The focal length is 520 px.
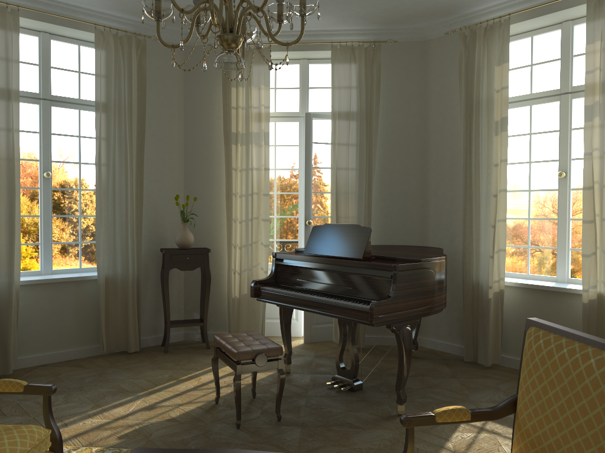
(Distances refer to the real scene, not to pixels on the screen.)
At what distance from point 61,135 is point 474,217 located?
442cm

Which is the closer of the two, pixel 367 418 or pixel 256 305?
pixel 367 418

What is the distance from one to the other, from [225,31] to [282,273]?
115 inches

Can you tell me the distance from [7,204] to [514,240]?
500 cm

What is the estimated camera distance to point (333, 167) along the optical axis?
5890mm

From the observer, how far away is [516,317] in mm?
5169

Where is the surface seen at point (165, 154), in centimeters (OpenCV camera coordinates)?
(-158, -83, 604)

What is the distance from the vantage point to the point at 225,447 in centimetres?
340

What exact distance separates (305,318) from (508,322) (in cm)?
222

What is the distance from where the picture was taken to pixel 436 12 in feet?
17.7

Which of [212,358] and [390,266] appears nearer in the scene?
[390,266]

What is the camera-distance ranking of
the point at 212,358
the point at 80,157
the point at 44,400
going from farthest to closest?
the point at 80,157 → the point at 212,358 → the point at 44,400

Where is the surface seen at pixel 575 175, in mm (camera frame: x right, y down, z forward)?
(2621, -491, 5037)

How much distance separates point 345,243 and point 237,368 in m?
1.36

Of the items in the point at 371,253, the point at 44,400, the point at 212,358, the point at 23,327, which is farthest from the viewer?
the point at 23,327

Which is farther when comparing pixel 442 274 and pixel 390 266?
pixel 442 274

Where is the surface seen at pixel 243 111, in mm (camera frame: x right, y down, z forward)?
(-666, -1309, 5938)

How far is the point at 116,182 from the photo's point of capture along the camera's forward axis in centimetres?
550

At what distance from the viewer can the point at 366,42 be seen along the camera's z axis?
5.82 m

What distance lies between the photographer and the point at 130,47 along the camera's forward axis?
554cm

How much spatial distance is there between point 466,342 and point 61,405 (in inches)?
149

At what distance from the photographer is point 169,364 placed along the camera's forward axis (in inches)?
207

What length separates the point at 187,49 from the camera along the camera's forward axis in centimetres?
616
